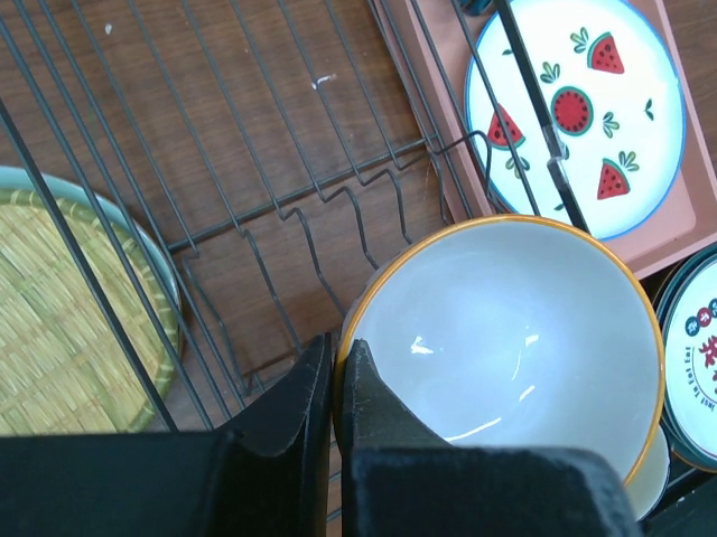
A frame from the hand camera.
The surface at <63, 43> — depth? Approximately 27.3 cm
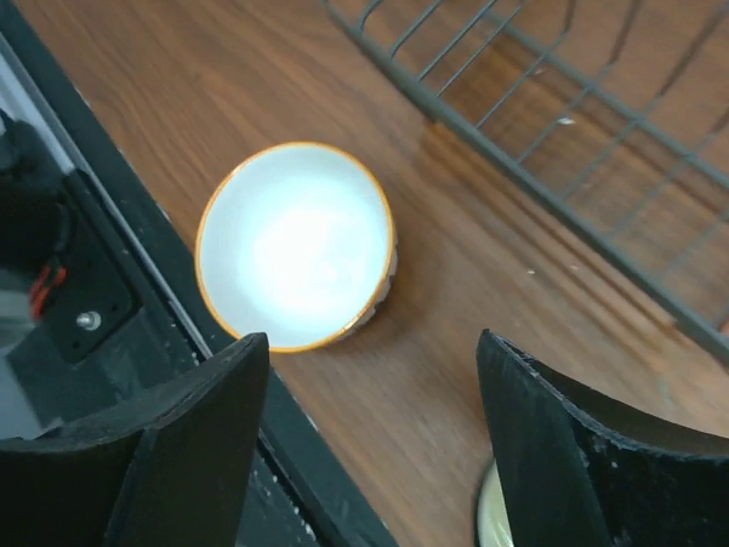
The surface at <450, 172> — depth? Approximately 28.4 cm
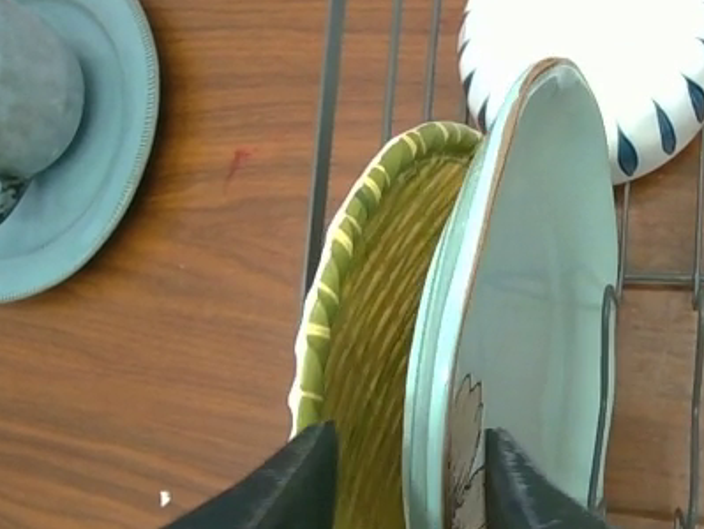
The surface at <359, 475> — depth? Approximately 17.4 cm
